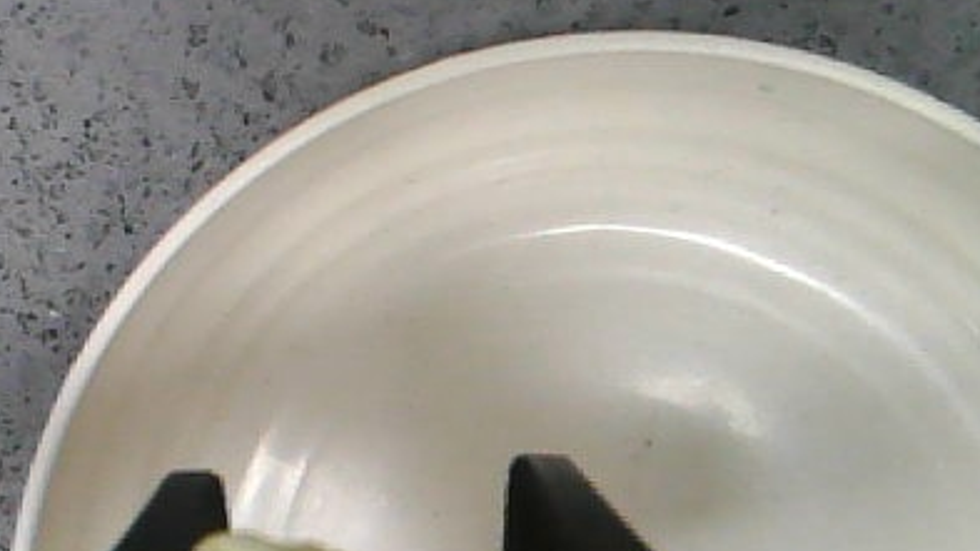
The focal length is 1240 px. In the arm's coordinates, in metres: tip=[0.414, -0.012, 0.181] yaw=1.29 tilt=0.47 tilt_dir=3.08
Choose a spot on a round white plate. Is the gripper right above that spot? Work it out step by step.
Round white plate: at (869, 370)
Where the gripper would land: (361, 545)
Offset right in the image ≈ 0.078 m
Offset up in the image ≈ 0.015 m
Image right, in the arm's axes = (cos(yaw), sin(yaw)) = (cos(1.29), sin(1.29)) = (0.277, 0.961)
Image up, in the arm's axes = (-sin(yaw), cos(yaw)) = (-0.961, 0.277)
Move = offset right × image right + offset up × image up = 0.078 × (0.277, 0.961) + 0.015 × (-0.961, 0.277) = (0.007, 0.079) m
New position = tip + move = (0.414, -0.012) + (0.007, 0.079) = (0.421, 0.067) m
Length of the move = √(0.007² + 0.079²) = 0.079 m
Lined up (within 0.02 m)? 0.079 ≥ 0.02, so no
